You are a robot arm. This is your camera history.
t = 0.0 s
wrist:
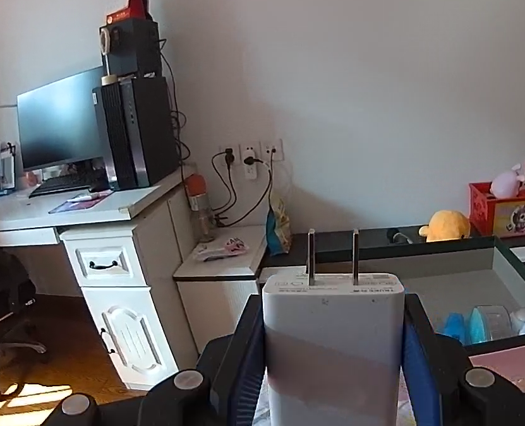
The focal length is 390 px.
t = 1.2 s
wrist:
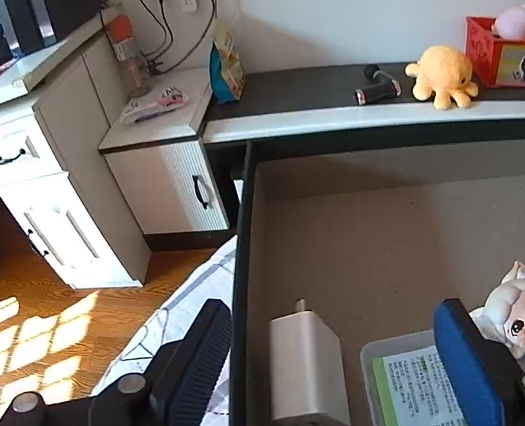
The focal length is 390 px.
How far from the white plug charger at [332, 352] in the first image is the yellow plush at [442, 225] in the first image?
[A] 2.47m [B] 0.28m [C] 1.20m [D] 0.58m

C

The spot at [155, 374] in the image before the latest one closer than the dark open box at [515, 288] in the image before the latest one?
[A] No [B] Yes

A

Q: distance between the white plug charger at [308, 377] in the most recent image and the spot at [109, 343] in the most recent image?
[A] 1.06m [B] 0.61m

A

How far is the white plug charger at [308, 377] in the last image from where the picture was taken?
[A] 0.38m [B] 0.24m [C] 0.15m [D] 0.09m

C

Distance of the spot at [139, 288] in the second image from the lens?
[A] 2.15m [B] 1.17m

B

